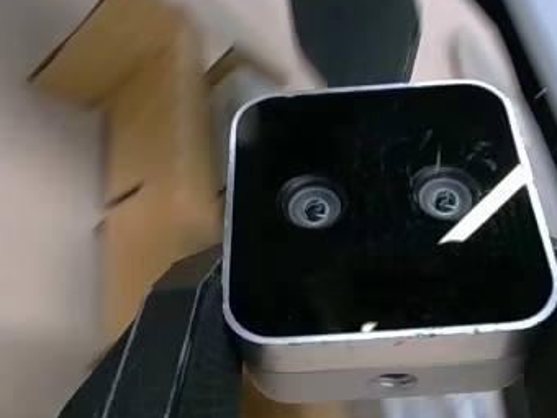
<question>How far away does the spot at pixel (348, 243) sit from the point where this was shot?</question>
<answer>0.086 m.</answer>
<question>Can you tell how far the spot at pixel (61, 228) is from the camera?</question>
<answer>0.186 m.</answer>
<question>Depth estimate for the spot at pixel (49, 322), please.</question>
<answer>0.170 m.</answer>
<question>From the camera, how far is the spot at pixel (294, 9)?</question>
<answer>0.150 m.</answer>
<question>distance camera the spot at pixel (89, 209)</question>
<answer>0.196 m.</answer>
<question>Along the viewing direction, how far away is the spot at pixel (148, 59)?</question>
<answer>0.203 m.</answer>
